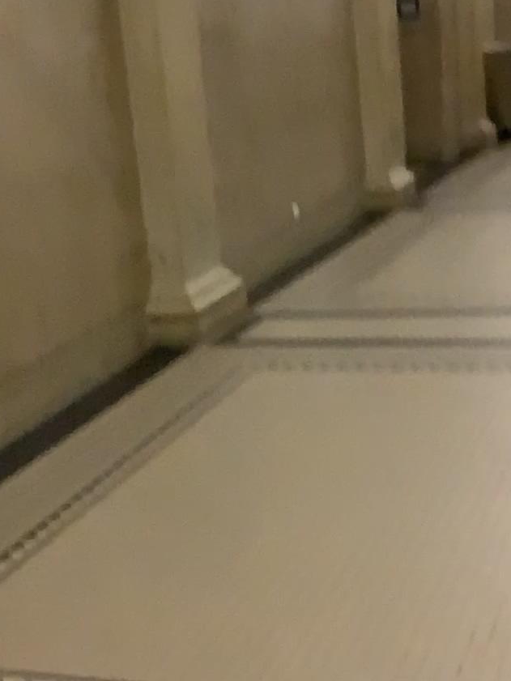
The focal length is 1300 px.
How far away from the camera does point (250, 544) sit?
11.8ft

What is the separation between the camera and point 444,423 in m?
4.46

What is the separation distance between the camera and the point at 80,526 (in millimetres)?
3816

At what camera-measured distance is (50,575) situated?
11.5ft

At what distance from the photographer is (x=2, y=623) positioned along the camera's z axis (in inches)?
128

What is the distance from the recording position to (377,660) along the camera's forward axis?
2.91 meters
